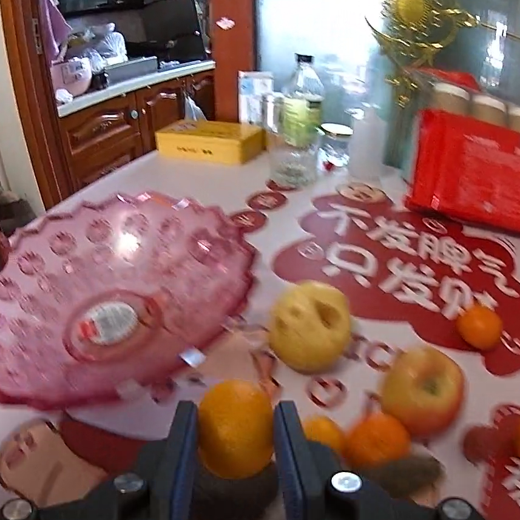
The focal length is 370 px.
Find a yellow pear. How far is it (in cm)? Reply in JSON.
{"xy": [309, 337], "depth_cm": 26.6}
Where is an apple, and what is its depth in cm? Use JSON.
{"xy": [423, 386], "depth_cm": 22.6}
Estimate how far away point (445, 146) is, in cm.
41.9
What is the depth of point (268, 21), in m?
0.571
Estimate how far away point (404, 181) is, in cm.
57.2
